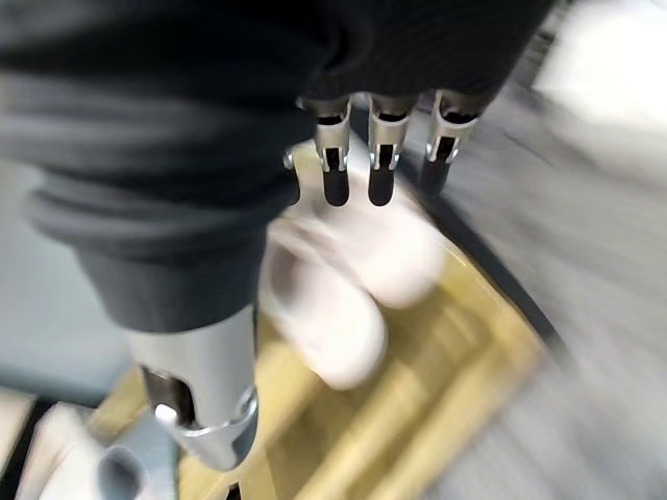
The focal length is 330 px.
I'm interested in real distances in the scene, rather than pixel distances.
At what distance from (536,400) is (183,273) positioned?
2.340 feet

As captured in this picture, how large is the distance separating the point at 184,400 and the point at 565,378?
708mm

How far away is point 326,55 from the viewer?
0.187 feet

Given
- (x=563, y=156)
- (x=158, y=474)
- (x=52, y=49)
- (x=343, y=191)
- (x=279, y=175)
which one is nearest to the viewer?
(x=52, y=49)

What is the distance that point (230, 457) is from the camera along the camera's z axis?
7.9cm

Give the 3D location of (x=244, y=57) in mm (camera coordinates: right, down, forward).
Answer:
(-10, -29, 45)

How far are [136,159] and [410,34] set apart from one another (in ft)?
0.175

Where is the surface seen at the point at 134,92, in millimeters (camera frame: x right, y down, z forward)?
(-24, -22, 42)

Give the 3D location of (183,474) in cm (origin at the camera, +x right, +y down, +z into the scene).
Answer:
(-16.2, 25.4, 39.2)

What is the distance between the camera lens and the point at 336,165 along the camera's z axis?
157 millimetres

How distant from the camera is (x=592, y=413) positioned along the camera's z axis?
52.3 centimetres

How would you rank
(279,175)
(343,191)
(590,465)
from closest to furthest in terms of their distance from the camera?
(279,175) → (343,191) → (590,465)

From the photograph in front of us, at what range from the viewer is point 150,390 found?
0.069 m

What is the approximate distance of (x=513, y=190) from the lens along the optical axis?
0.894 metres

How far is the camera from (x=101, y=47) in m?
0.038

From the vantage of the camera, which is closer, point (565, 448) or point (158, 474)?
point (158, 474)

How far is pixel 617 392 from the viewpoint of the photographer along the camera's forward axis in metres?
0.518

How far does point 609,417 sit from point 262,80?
0.707 m

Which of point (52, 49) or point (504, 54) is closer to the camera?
point (52, 49)

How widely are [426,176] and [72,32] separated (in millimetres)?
163

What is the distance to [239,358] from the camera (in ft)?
0.215

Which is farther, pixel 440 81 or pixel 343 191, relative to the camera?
pixel 343 191

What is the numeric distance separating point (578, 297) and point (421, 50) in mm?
760
